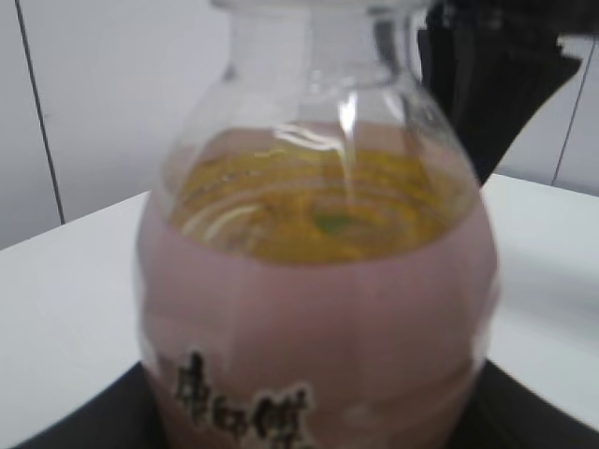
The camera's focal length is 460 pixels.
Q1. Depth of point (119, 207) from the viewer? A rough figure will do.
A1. 51 centimeters

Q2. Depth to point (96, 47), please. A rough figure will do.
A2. 52 centimeters

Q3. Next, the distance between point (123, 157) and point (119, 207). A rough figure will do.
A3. 11 centimeters

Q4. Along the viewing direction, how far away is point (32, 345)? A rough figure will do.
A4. 31 centimeters

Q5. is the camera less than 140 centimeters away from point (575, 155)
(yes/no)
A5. yes

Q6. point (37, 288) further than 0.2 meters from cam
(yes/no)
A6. yes

